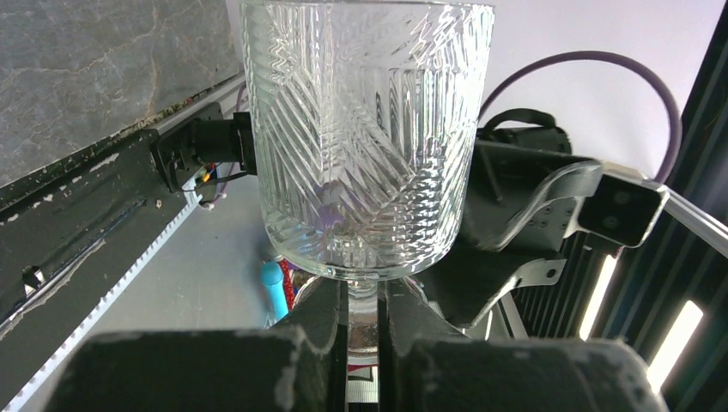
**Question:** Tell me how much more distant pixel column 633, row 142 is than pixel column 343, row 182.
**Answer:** 0.746 metres.

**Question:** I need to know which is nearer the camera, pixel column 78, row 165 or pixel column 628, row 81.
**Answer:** Pixel column 78, row 165.

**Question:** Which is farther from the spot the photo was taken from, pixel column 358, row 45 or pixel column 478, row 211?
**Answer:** Pixel column 478, row 211.

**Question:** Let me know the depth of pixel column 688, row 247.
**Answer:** 2.127 metres.

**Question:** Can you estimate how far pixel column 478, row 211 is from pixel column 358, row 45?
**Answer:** 0.122 metres.

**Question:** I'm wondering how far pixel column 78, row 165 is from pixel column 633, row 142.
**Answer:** 1.005 metres.

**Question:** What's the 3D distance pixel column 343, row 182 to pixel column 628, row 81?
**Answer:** 0.913 metres.

